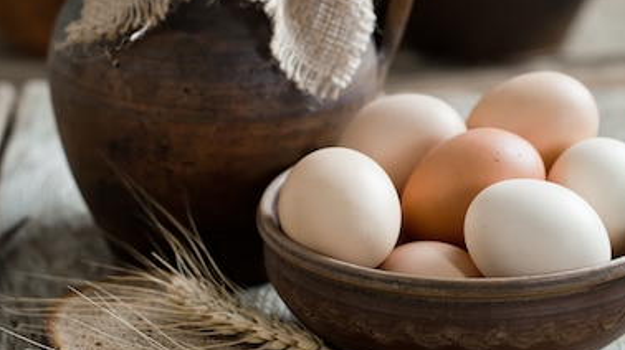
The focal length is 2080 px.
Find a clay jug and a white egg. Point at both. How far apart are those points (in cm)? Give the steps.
Clay jug: at (212, 81), depth ≈ 84.0 cm
White egg: at (533, 230), depth ≈ 74.3 cm
Gap in the image plane ≈ 13.0 cm
Depth gap = 84.0 - 74.3 = 9.7 cm
Total distance = sqrt(gap in the image plane^2 + depth gap^2) = sqrt(13.0^2 + 9.7^2) = 16.2 cm
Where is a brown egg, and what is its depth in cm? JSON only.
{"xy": [462, 179], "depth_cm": 78.4}
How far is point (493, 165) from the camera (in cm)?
78.1
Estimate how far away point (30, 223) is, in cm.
94.6
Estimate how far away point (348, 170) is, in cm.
77.9
